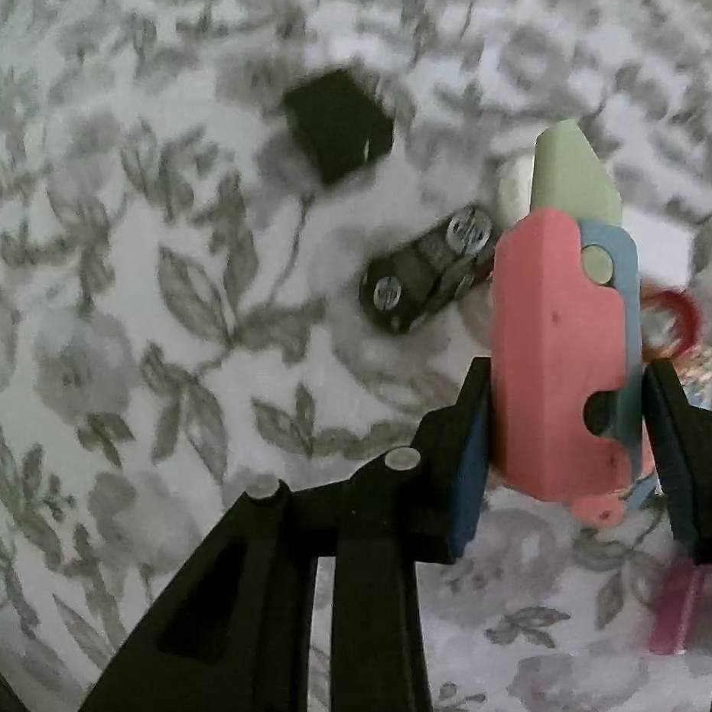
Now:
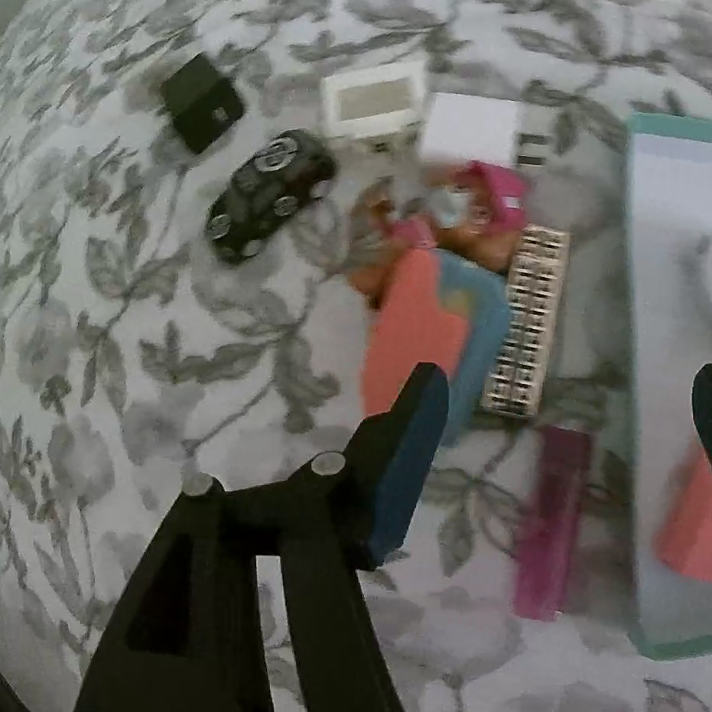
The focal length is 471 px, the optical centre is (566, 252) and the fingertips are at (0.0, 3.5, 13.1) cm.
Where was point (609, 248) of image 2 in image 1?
out of view
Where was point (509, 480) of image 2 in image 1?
[654, 548]
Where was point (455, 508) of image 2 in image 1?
[613, 574]
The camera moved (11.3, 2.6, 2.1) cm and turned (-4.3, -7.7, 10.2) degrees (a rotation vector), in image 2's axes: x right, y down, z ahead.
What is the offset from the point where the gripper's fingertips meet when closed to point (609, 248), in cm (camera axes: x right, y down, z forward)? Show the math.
In image 1: out of view, so can't triangulate
Estimated depth ≈ 21.4 cm
Right of the camera = (x - centre x) · depth / focal length = (609 - 566) · 21.4 / 471 = 2.0 cm
Down from the camera = (y - centre y) · depth / focal length = (248 - 252) · 21.4 / 471 = -0.2 cm
From the fingertips = (right, down, depth) - fingertips = (2.0, -0.2, 21.4) - (0.0, 3.5, 13.1) = (2.0, -3.7, 8.3) cm
If I closed now, would that point be between the fingertips? no
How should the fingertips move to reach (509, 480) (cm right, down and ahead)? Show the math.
In image 1: (654, 548)
Lens distortion: too large to triangulate
Estimated depth ≈ 16.8 cm
Right of the camera ≈ -2.2 cm
Down from the camera ≈ 8.9 cm
From the fingertips = (right, down, depth) - fingertips = (-2.2, 8.9, 16.8) - (0.0, 3.5, 13.1) = (-2.2, 5.4, 3.7) cm
If I closed now, would that point be between the fingertips? no
